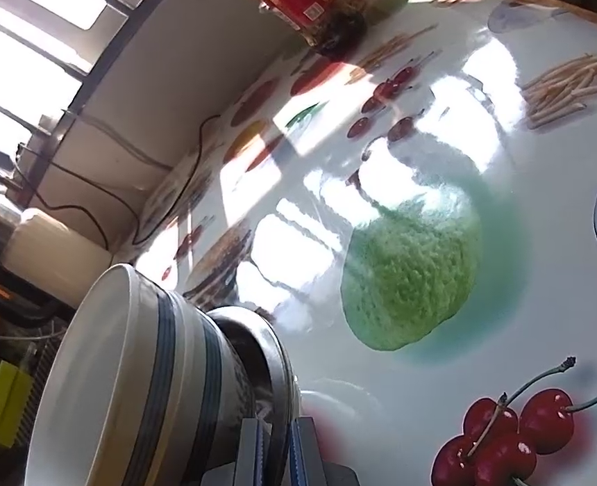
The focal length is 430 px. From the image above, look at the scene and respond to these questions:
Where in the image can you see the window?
[4,7]

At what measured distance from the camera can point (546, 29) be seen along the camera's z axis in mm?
185

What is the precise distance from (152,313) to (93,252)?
1.870ft

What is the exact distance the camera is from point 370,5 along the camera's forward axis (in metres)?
0.438

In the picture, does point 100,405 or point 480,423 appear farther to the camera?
point 100,405

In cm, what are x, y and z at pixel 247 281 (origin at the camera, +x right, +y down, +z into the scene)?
(-3.3, 2.5, 27.5)

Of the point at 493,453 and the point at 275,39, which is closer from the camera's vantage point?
the point at 493,453

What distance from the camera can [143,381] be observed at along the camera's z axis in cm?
9.6

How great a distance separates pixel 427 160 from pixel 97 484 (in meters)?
0.194

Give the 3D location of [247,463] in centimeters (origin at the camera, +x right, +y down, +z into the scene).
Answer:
(-1.1, 5.1, 8.9)

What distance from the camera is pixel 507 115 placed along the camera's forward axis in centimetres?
17.8

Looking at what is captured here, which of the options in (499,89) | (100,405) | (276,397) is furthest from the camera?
(499,89)

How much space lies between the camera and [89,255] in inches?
23.62

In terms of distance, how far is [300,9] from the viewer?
37.7cm

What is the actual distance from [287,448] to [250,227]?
0.710 feet

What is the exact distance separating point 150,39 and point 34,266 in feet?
1.284

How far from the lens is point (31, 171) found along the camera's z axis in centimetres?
69.2

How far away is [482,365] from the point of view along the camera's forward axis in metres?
0.125
